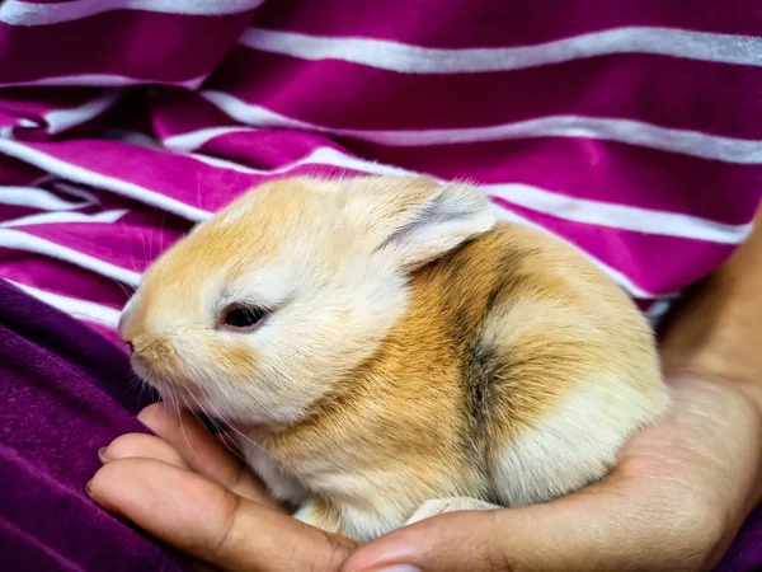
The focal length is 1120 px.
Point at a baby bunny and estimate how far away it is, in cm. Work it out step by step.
Pixel: (394, 350)
Edge pixels: (131, 300), (664, 399)
Size in the image = √((664 - 131)² + (399 - 300)²) = 542 px
Physical size ≈ 11.0 cm
Distance = focal length · physical size / size in the image = 1120 · 11.0 / 542 = 22.7 cm
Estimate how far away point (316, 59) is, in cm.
27.4
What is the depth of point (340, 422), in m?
0.227
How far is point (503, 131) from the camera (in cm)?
27.8
